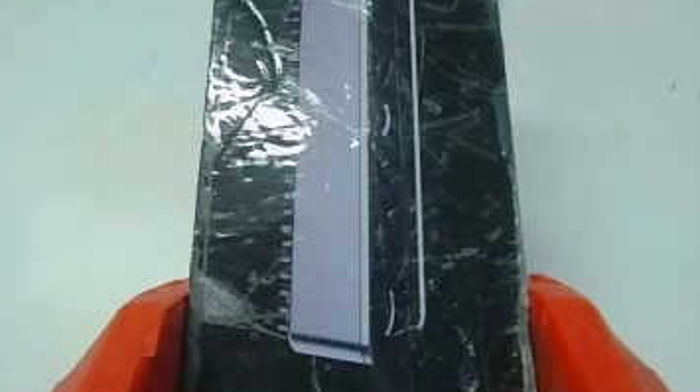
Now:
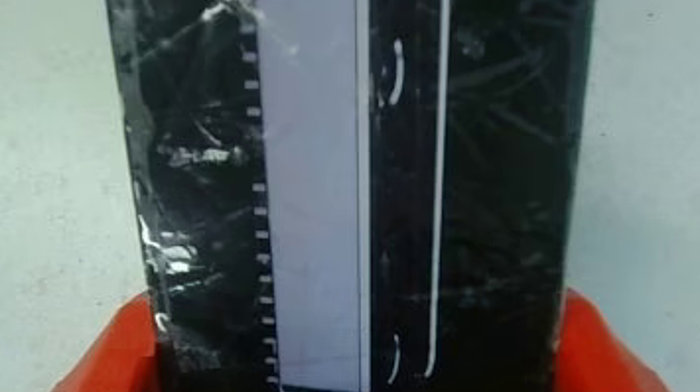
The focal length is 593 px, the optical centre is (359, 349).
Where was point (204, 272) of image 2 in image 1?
moved
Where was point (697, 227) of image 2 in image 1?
[611, 121]
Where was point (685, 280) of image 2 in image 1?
[598, 145]
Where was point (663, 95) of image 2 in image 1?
[601, 55]
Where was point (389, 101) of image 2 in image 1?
moved
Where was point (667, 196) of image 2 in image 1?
[594, 102]
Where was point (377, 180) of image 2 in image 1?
moved
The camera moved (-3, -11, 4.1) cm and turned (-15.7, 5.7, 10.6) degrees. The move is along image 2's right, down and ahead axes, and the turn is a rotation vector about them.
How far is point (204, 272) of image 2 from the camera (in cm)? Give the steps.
Same point in image 1: it moved, so can't triangulate
Estimated depth ≈ 9.0 cm
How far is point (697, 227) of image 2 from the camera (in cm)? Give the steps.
Same point in image 1: (611, 121)
Lens distortion: small
Corrected for the turn = (611, 121) rotated by (15.7, -5.7, -10.6) degrees = (513, -126)
Shift in y = -126 - 227 = -353 px
Pixels from centre = -126 - 349 = -475 px
Depth = (focal length × move down - pixels from centre × move ahead) / shift = (593 × (-11) - (-475) × 4.1) / (-353) = (-6523 - (-1947.5)) / (-353) = -4575.5 / (-353) = 13.0 cm
